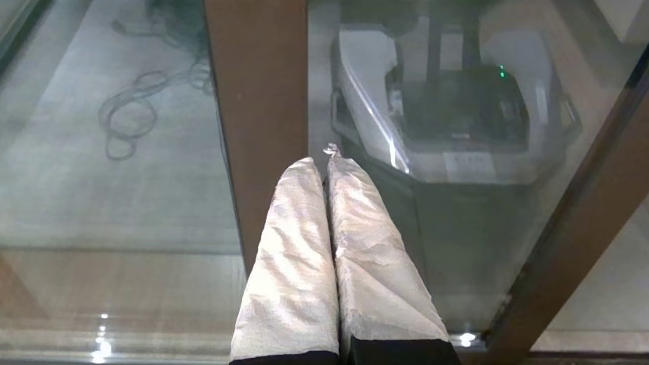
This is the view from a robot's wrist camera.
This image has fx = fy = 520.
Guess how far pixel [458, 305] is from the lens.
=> about 0.988m
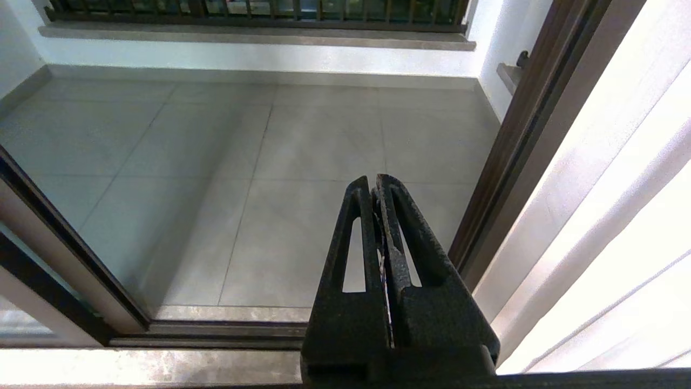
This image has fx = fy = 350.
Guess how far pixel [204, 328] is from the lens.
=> about 1.097m
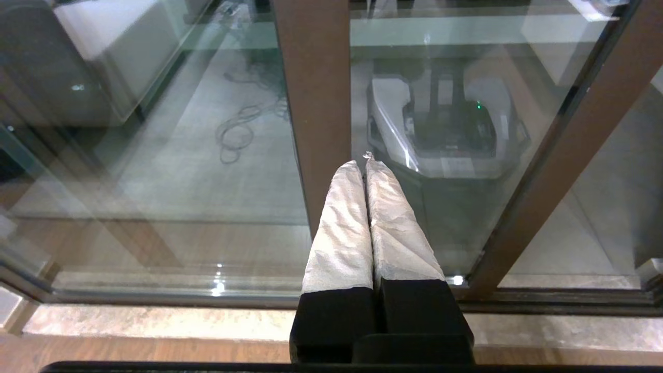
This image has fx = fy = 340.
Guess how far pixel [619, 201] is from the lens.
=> about 0.730m
